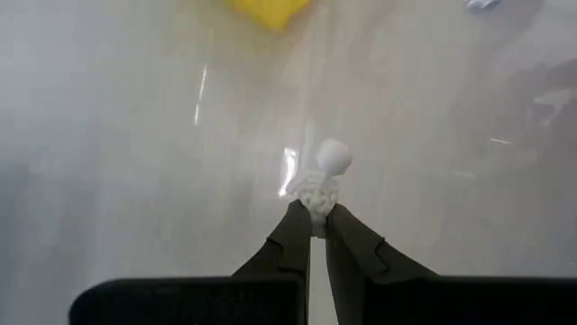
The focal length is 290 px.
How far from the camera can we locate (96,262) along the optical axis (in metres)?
0.187

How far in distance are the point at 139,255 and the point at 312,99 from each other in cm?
16.5

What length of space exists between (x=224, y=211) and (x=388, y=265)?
159mm

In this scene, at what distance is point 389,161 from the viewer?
23.5 cm

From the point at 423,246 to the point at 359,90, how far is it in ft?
0.445

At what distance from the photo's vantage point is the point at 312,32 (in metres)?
0.233

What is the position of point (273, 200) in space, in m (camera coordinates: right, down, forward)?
(-0.013, 0.026, 0.213)

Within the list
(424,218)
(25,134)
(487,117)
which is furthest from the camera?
(487,117)

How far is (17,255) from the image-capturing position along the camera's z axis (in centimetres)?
17.9

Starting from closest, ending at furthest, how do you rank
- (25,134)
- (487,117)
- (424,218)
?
1. (25,134)
2. (424,218)
3. (487,117)

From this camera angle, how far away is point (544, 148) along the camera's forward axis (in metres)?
0.269

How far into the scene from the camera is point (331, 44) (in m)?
0.235

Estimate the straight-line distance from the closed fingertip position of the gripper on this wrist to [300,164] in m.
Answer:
0.112

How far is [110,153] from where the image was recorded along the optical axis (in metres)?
0.195

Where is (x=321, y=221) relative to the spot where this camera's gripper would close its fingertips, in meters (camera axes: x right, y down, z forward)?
(0.000, -0.001, -0.015)

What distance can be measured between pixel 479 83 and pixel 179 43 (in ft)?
0.841

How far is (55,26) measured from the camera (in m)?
0.196

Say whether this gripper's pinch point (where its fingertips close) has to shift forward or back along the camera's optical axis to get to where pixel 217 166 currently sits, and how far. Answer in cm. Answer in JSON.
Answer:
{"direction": "forward", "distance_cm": 9.9}

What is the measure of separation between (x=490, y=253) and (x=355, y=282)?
9.56 inches

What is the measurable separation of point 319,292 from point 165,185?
0.437 feet

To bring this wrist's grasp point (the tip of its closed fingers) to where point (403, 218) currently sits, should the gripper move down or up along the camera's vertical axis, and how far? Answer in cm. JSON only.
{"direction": "down", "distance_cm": 2.3}

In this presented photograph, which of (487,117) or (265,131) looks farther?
(487,117)

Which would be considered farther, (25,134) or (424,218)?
(424,218)

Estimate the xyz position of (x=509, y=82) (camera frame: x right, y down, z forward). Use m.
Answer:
(0.203, -0.077, 0.268)

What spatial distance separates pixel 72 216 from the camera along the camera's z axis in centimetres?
18.7

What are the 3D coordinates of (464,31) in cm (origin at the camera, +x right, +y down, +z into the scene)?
(15.9, -12.2, 26.4)
